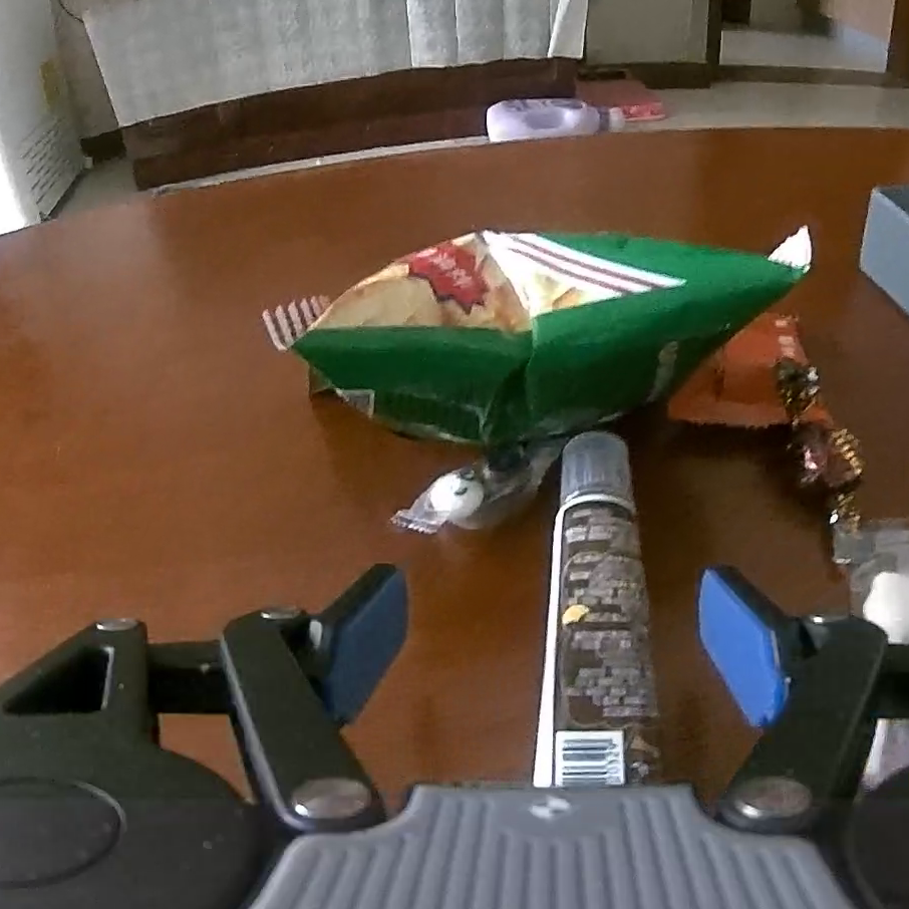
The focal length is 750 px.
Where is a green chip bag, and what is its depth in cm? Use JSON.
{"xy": [491, 340], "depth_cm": 18.3}
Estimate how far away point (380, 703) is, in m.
0.172
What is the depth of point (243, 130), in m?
1.649
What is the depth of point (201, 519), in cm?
22.0
